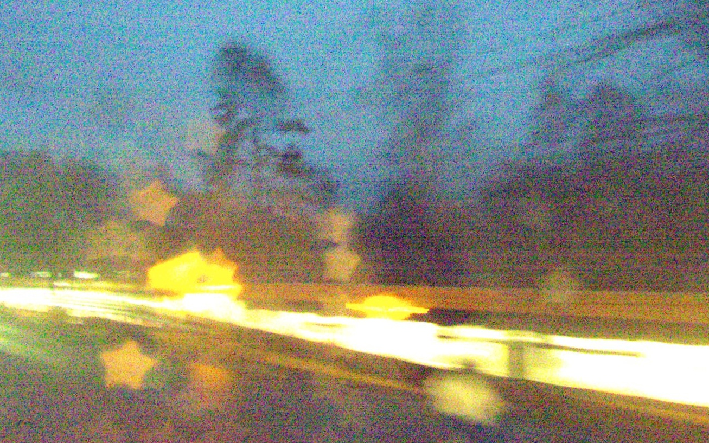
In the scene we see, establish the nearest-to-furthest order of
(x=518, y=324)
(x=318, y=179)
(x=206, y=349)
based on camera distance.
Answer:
(x=518, y=324) → (x=206, y=349) → (x=318, y=179)

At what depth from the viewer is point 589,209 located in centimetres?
3726

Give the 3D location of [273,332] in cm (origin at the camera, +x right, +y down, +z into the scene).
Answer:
(-261, 350, 1743)

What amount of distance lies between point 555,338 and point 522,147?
25.8 m

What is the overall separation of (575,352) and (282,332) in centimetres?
968

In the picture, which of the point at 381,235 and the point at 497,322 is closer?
the point at 497,322

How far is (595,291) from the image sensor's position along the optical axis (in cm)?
1073

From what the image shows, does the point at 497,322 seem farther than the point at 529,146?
No

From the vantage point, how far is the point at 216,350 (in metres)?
20.1

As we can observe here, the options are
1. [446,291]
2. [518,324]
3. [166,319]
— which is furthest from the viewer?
[446,291]

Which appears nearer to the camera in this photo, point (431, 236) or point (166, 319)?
point (166, 319)

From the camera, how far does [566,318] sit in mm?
10973

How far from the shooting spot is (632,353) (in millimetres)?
10087

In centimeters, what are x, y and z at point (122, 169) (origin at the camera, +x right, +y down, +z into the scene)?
(-2649, -575, 6366)

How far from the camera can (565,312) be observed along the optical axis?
10964mm

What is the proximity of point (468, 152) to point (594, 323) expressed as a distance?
24393mm

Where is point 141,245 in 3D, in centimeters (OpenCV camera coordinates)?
(-2258, 249, 5849)

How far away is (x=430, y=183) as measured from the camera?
30.0m

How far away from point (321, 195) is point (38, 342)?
31.2m

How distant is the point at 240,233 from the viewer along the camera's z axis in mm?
53737

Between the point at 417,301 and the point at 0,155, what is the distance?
88.0 metres

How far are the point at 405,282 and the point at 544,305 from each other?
3.93 m

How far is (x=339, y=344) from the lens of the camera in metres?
15.6
